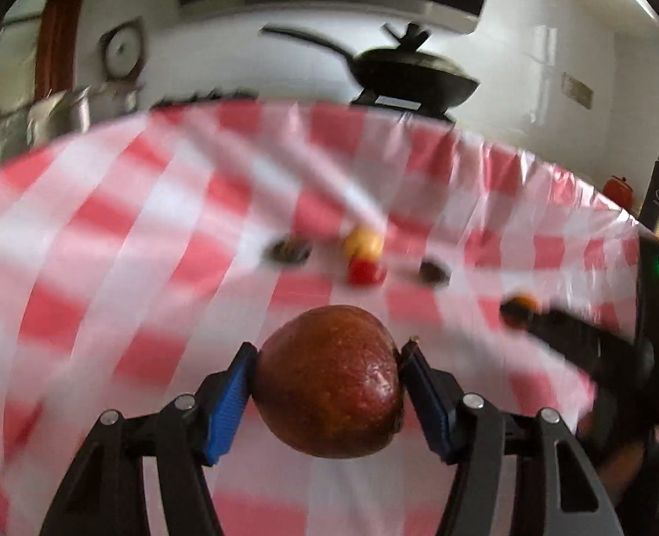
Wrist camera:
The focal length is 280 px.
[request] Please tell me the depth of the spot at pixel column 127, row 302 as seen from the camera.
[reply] about 19.5cm
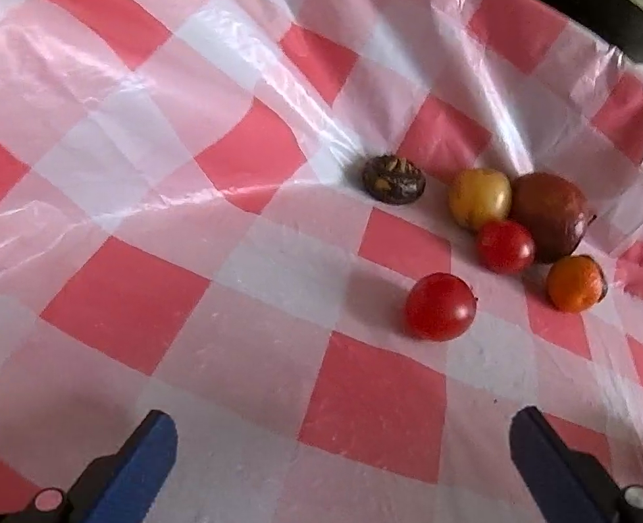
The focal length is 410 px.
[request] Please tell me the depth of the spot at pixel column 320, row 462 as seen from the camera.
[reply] about 12.7cm
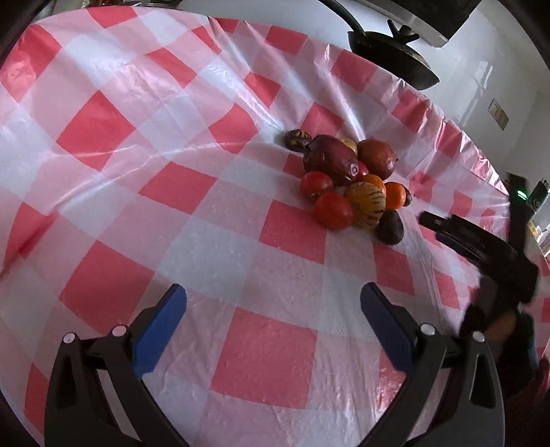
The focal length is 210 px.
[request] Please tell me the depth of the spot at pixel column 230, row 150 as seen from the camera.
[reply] about 23.6cm
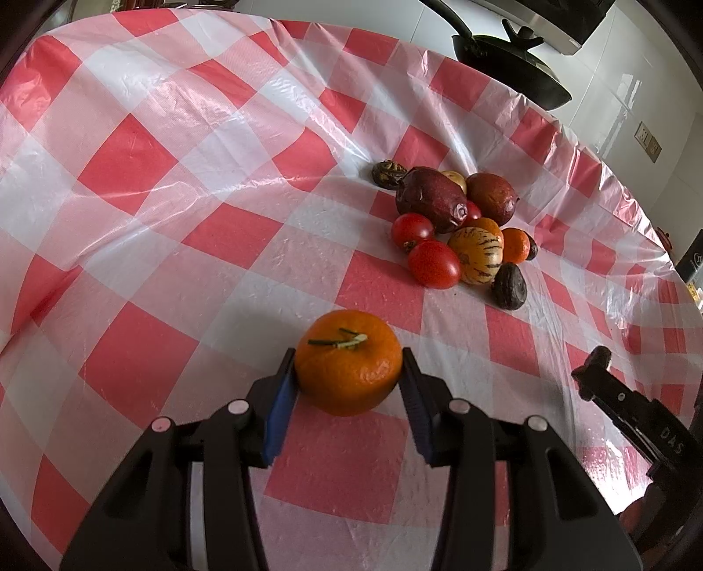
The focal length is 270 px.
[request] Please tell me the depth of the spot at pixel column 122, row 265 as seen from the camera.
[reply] about 12.9cm
